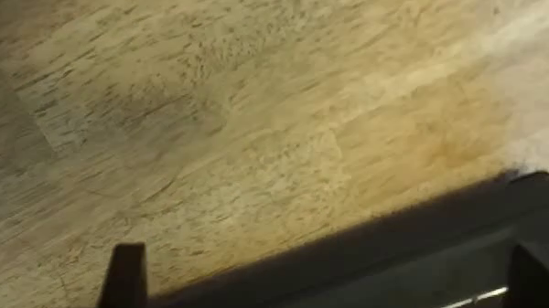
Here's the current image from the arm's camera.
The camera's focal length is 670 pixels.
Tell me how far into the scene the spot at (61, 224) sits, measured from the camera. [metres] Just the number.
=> 0.409
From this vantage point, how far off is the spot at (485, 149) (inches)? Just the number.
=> 17.3
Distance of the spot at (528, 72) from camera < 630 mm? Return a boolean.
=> True
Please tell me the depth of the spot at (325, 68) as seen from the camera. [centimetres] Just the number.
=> 39.7
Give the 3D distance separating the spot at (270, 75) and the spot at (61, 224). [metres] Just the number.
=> 0.159
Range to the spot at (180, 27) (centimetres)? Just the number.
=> 37.1
